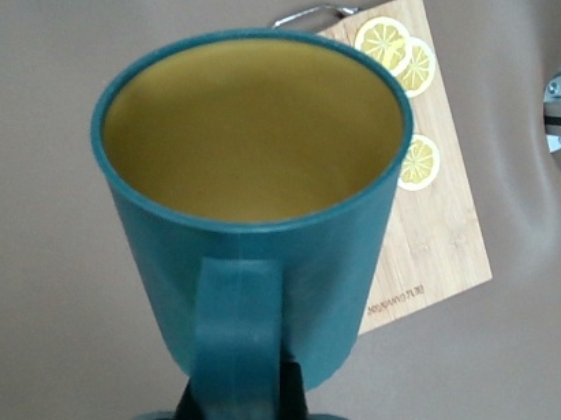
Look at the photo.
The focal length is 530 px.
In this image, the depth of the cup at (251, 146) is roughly 18.4cm.
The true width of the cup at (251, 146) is 6.8cm.
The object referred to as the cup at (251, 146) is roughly 10.7cm long.
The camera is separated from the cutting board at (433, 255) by 59.3cm.
